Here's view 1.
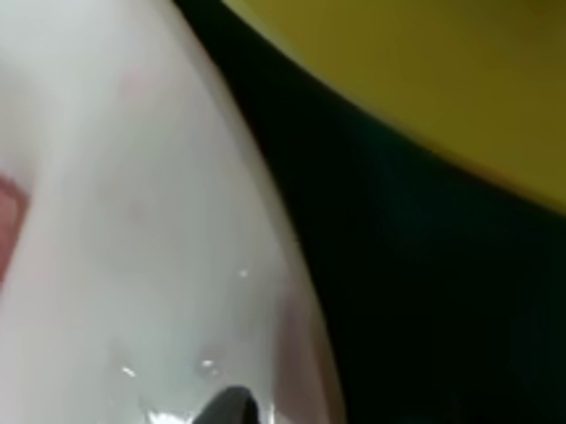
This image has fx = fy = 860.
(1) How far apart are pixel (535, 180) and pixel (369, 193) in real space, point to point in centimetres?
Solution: 2.5 cm
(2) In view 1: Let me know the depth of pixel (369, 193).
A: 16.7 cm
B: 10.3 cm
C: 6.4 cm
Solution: B
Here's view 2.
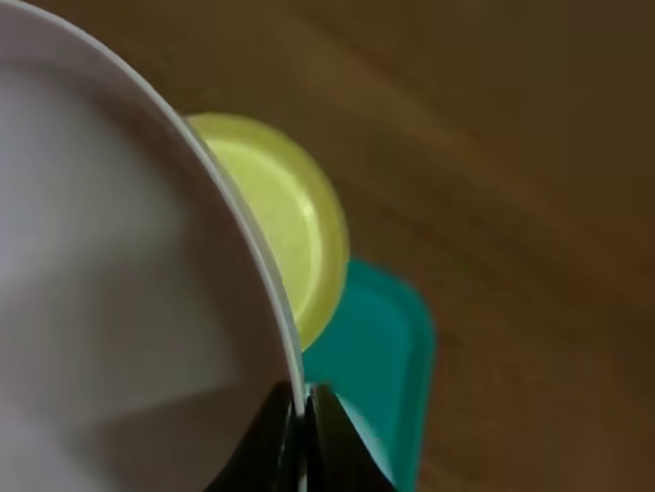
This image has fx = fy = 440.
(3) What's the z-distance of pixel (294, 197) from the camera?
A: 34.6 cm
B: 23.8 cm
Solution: A
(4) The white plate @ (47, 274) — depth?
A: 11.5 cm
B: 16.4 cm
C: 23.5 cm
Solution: A
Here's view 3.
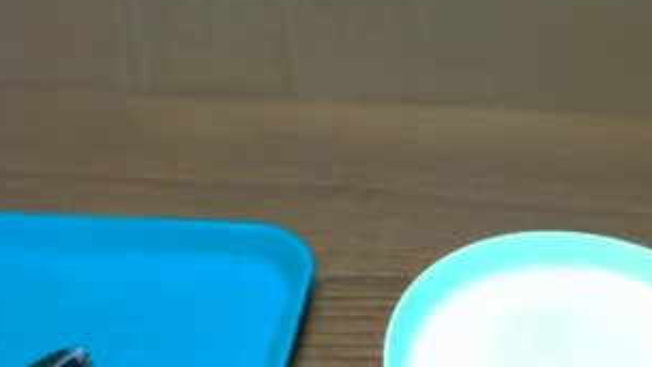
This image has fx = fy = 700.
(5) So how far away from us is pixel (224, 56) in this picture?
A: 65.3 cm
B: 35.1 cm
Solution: A
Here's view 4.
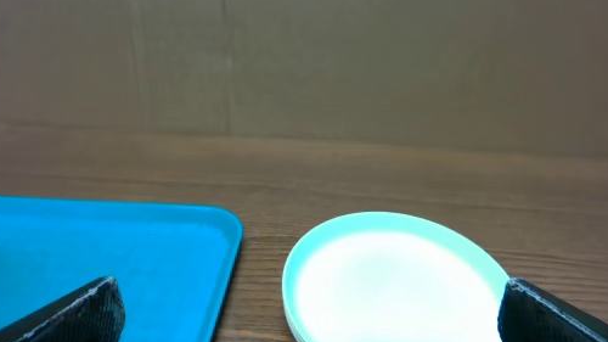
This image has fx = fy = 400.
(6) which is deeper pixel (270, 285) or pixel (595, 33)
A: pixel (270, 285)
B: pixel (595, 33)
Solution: B
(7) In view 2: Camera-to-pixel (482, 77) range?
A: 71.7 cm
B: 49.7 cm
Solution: B
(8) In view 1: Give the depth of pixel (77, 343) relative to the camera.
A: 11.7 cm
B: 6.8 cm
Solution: A
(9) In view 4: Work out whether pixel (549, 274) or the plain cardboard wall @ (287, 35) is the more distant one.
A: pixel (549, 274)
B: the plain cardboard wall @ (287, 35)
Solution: B
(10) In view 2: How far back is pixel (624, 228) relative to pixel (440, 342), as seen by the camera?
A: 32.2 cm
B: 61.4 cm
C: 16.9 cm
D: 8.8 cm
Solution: C
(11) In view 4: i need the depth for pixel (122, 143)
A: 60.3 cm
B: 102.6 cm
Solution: A
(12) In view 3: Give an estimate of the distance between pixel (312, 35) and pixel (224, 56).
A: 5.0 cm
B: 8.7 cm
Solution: B
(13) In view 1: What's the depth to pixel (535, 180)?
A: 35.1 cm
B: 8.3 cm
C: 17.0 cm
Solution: B
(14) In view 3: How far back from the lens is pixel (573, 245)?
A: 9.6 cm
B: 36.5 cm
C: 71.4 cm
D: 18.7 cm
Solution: B
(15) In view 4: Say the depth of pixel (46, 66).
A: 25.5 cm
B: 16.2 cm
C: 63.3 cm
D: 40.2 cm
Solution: C
